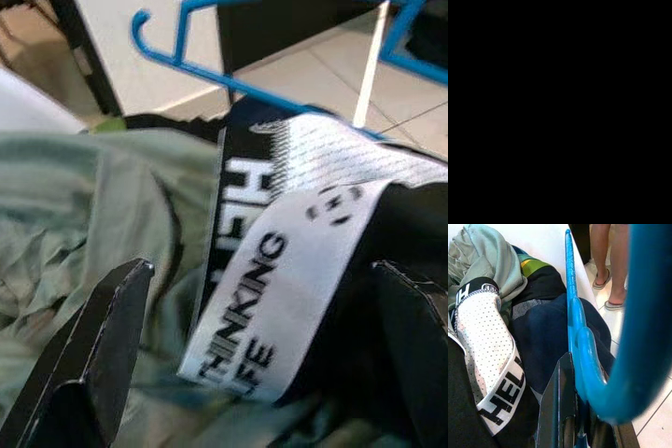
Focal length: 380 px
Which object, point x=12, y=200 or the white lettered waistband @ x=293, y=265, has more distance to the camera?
Point x=12, y=200
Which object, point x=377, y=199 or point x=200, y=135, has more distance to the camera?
Point x=200, y=135
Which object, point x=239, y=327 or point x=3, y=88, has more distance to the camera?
Point x=3, y=88
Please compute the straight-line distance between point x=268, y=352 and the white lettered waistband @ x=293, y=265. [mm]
29 mm
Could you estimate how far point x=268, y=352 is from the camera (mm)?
119 mm
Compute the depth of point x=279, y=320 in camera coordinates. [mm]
118 mm
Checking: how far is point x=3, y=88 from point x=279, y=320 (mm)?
307 mm
